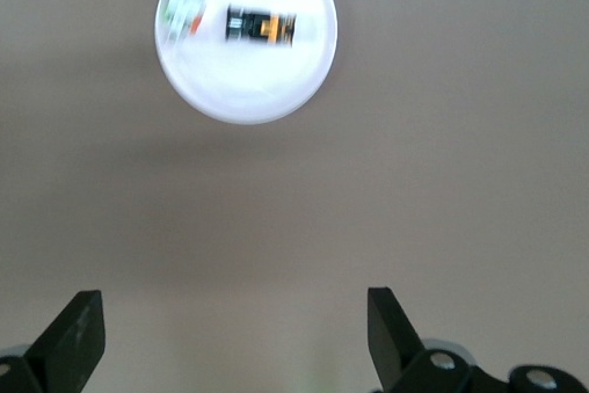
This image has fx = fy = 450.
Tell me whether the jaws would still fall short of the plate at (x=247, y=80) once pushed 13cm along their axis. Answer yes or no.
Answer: Yes
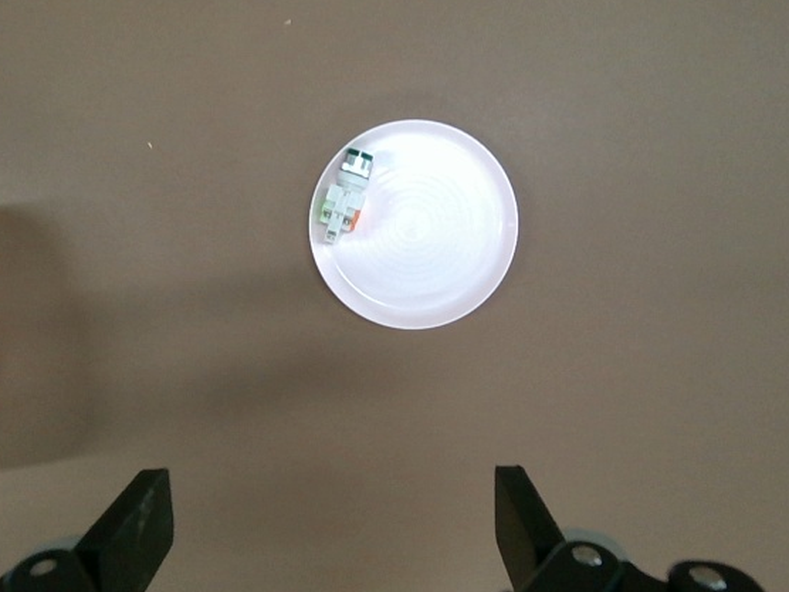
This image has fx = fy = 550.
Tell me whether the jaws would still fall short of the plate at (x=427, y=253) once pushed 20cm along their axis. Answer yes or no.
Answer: Yes
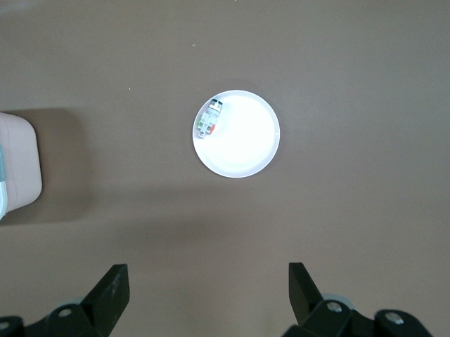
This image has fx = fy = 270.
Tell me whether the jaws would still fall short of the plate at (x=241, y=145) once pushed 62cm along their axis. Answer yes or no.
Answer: No
